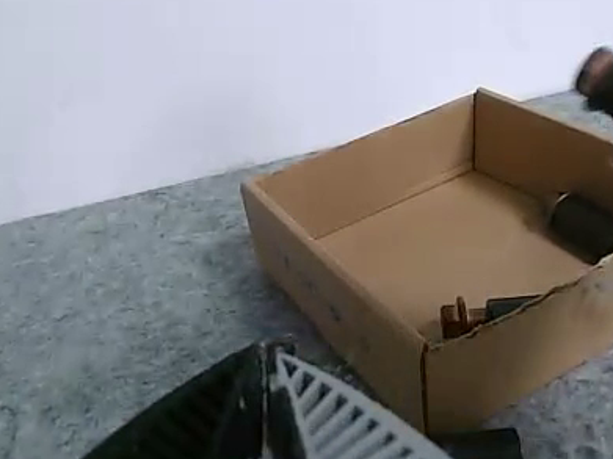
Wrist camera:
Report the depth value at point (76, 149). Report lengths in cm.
44.9cm

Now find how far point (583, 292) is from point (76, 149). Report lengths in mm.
321mm

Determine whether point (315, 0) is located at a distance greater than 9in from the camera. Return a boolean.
true

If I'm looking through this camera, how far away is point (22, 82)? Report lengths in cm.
42.5cm

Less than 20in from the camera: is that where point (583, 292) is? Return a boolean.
true

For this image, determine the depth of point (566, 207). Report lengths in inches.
13.3in

